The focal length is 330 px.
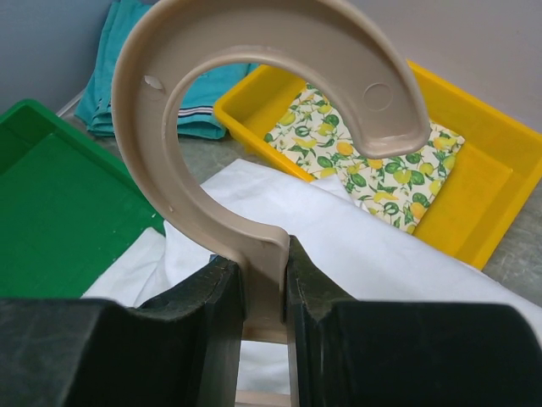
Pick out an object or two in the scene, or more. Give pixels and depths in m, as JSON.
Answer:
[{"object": "shirt", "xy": [364, 246], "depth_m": 0.301}, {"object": "hook", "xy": [170, 102], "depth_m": 0.083}]

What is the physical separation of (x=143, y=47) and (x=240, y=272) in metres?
0.063

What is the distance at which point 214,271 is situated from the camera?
0.098 meters

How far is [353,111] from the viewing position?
8.0 centimetres

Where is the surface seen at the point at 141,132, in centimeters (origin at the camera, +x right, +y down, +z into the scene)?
(-3.6, -1.8, 8.7)

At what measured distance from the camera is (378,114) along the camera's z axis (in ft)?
0.259

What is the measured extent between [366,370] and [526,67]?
0.551 meters

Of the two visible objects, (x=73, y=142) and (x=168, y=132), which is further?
(x=73, y=142)

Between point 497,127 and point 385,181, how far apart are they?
0.162m

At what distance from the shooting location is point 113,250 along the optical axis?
1.388 feet

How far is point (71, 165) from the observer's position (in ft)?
1.558

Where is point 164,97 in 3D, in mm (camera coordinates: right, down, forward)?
(-28, -26, 82)

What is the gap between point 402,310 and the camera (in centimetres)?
3.3

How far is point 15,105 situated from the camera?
44.8 cm

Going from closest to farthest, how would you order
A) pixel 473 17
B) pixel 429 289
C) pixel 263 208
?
pixel 429 289 < pixel 263 208 < pixel 473 17

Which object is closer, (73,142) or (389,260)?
(389,260)

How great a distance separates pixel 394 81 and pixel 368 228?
24.6 centimetres

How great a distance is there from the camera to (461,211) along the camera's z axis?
43.4 centimetres
